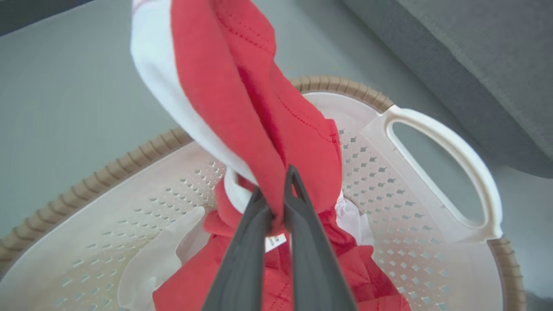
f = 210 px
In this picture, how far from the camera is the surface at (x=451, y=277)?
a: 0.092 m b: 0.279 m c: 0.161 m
c
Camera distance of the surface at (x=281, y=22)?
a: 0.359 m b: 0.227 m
a
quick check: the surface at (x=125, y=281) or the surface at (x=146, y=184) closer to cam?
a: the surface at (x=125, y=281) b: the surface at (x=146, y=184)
b
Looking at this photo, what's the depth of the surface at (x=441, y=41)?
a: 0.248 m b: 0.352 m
a
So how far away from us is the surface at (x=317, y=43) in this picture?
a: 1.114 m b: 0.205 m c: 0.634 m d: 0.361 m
d
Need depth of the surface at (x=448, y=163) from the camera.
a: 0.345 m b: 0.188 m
a
